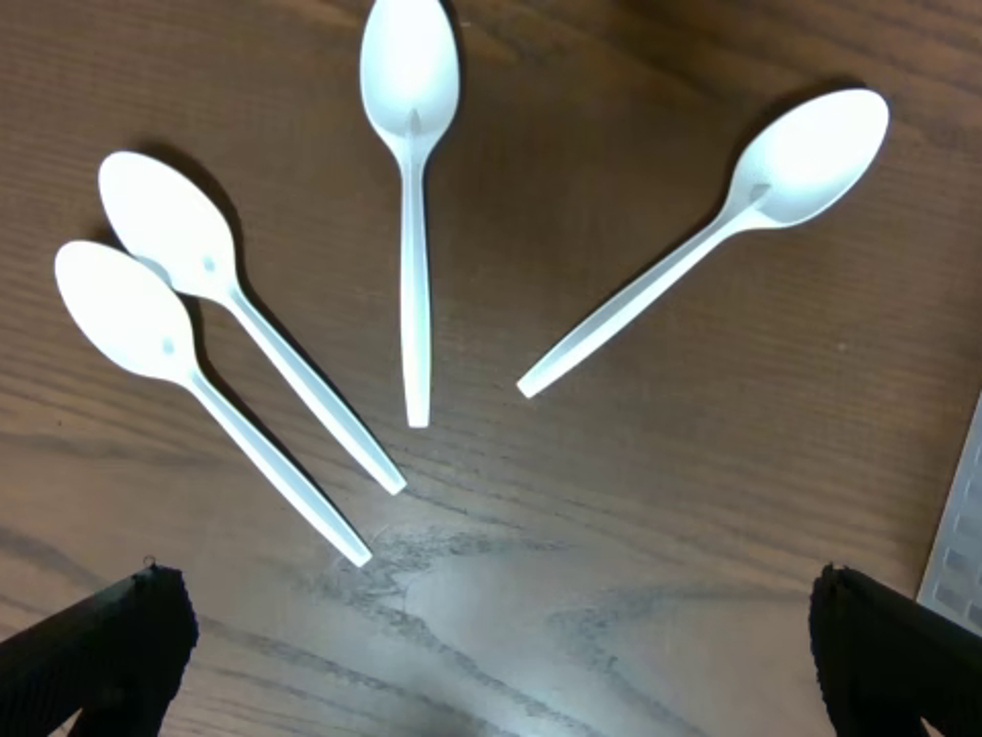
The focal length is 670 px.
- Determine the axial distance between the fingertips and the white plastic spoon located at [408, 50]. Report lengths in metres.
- approx. 0.204 m
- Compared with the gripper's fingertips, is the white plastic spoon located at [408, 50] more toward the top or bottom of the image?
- top
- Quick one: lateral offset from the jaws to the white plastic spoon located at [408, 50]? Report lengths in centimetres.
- 3.1 cm left
